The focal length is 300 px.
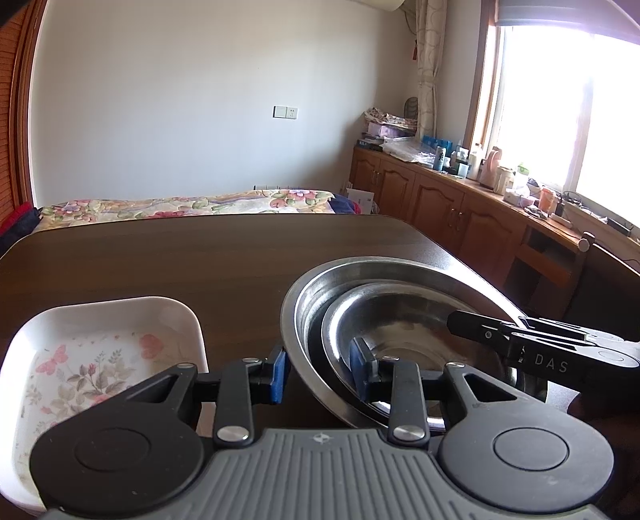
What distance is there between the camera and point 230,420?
64mm

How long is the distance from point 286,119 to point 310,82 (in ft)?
1.101

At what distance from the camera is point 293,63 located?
1699 mm

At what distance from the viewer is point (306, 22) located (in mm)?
1541

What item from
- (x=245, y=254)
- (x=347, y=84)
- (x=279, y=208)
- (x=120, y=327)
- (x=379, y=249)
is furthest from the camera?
(x=347, y=84)

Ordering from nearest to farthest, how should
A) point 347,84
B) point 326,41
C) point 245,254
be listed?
1. point 245,254
2. point 326,41
3. point 347,84

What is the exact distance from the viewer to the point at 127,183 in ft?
5.537

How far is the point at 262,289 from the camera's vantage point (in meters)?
0.288

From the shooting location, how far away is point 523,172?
1268 millimetres

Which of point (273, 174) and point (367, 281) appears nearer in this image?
point (367, 281)

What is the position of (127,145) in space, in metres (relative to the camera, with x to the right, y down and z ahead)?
(-1.322, -0.901, 1.555)

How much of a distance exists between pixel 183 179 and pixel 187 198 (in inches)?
29.74

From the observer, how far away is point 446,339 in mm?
209

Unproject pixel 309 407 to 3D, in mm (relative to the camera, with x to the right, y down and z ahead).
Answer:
(-9, 81, 176)

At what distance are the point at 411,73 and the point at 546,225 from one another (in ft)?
6.034

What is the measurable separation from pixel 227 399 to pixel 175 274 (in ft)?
0.825

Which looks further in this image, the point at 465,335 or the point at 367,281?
the point at 367,281

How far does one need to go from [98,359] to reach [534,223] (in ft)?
4.473

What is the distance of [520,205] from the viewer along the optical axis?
3.739 ft

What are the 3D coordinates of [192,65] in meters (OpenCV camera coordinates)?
(-0.858, -1.406, 1.454)

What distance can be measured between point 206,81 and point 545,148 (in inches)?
85.28

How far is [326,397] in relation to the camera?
11.7 centimetres

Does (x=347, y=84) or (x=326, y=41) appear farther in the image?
(x=347, y=84)
